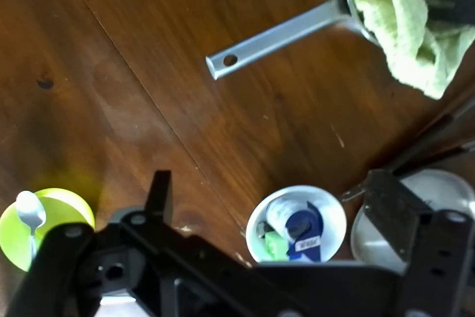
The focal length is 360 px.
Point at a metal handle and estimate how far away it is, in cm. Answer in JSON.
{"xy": [329, 13], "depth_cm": 35.4}
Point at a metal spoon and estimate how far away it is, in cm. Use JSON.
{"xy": [31, 212], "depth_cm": 43.5}
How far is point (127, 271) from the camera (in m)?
0.115
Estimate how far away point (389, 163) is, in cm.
49.8
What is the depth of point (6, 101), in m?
0.444
